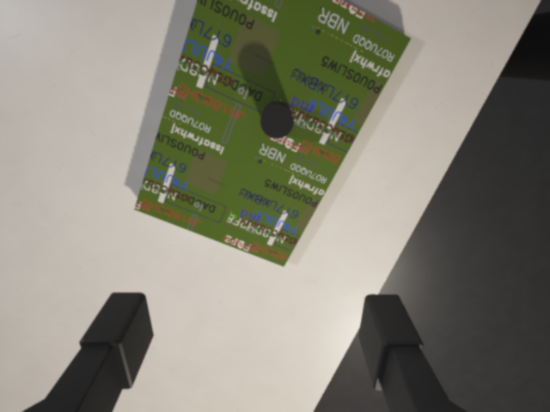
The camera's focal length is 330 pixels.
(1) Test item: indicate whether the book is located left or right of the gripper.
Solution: Left
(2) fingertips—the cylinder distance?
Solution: 19.3 cm
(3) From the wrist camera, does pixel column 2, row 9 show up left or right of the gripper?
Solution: Left
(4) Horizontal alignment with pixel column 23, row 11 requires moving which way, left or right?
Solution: Left
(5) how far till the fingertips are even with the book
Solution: 21.8 cm
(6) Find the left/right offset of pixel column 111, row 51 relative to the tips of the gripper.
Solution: Left 13.4 cm
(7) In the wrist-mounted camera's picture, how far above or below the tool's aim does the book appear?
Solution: Up 3.4 cm
